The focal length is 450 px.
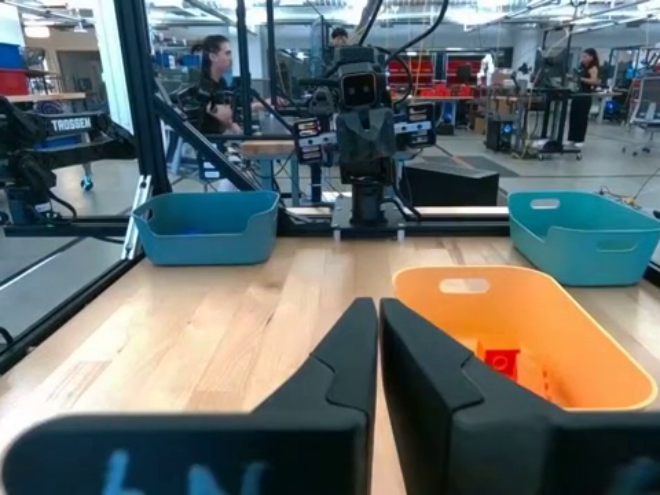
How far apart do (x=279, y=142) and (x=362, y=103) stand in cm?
156.1

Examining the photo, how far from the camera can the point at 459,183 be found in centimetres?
280.8

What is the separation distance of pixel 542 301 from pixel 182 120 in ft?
2.126

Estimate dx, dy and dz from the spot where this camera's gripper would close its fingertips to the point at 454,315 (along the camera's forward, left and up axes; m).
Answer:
(0.345, -0.114, -0.052)

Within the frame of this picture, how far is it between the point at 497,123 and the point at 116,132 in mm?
4838

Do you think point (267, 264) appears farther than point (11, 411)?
Yes

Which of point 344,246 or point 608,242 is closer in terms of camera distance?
point 608,242

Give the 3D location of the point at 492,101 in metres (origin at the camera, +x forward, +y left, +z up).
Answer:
(4.971, -1.868, 1.677)

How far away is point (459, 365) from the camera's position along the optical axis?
69 millimetres

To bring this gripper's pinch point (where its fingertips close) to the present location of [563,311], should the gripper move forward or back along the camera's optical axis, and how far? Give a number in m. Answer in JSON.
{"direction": "forward", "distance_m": 0.254}

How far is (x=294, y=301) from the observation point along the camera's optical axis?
1.787 feet

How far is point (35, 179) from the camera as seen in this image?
80.7 centimetres

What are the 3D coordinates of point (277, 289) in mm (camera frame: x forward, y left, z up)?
(581, 68, -54)

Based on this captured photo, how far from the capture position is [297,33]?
3.567 metres

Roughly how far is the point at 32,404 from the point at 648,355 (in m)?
0.556

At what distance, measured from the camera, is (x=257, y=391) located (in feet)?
1.257

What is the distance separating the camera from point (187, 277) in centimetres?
62.9

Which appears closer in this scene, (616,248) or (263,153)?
(616,248)

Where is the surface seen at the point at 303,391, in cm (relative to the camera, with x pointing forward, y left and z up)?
(6.2, 0.4, -2.0)

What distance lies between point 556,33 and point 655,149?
185.8cm

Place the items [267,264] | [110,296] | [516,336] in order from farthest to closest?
[267,264], [110,296], [516,336]

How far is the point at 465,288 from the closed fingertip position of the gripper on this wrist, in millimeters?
367

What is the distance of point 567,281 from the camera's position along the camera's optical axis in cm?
56.6

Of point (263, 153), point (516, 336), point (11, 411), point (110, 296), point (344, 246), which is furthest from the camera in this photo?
point (263, 153)

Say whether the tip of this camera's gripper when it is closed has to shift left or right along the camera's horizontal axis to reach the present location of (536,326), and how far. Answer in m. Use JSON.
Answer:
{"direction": "right", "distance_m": 0.178}

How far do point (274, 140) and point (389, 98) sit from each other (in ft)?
5.266

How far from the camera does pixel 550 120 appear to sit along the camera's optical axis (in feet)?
16.358
